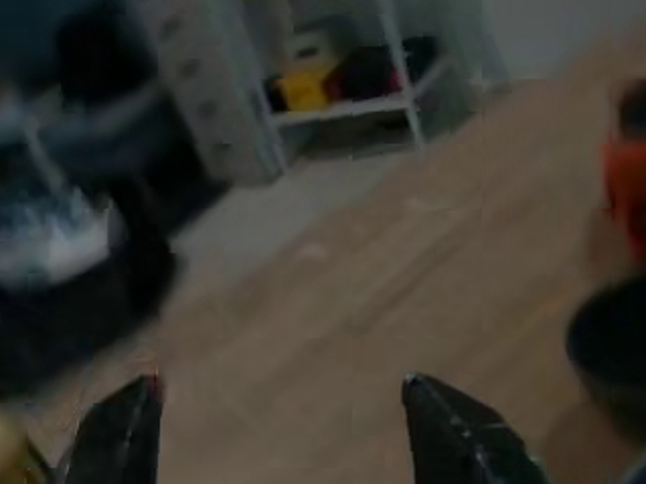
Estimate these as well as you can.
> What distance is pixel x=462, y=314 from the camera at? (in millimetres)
519mm
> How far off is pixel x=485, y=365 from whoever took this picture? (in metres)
0.467m
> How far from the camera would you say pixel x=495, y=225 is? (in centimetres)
60.5cm
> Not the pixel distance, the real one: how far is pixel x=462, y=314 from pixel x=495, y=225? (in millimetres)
110mm
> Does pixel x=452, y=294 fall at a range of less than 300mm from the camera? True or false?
False
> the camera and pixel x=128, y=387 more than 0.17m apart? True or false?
False
